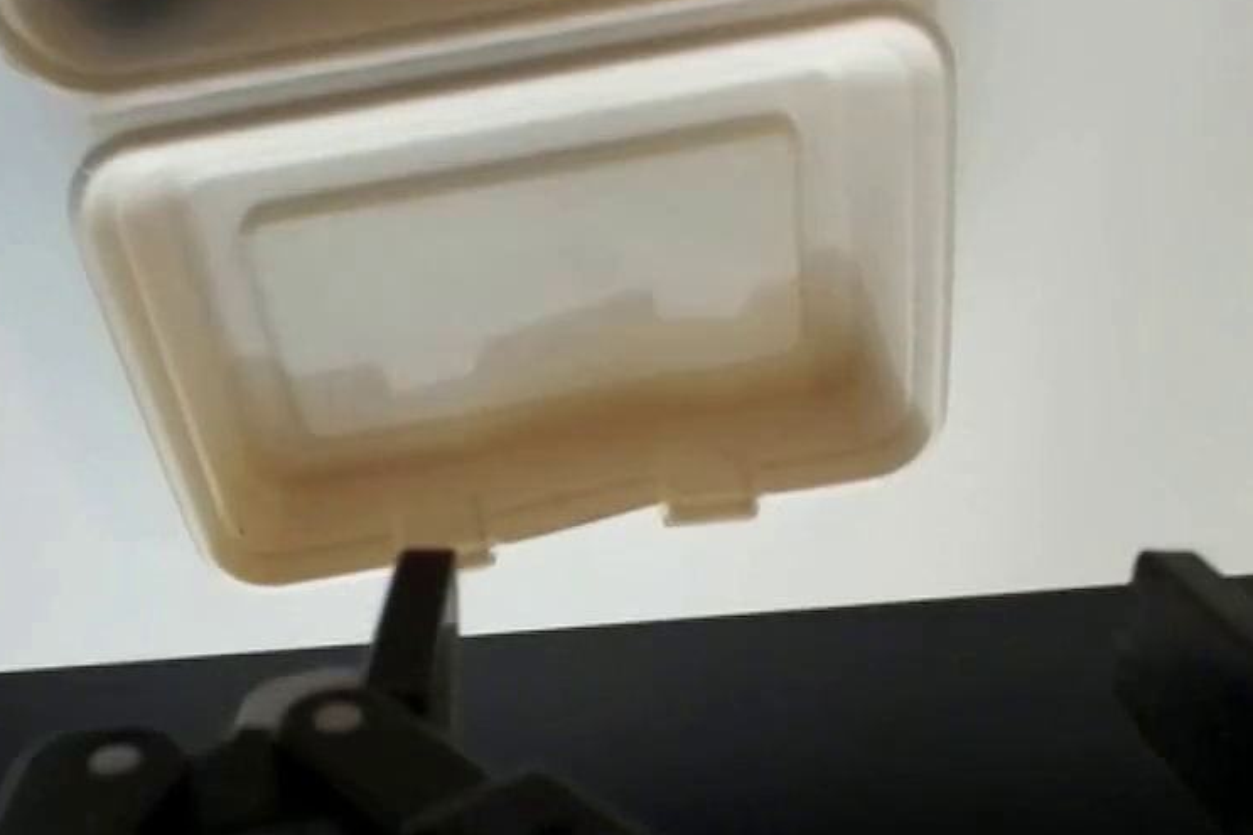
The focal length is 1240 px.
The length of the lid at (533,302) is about 0.230 m.
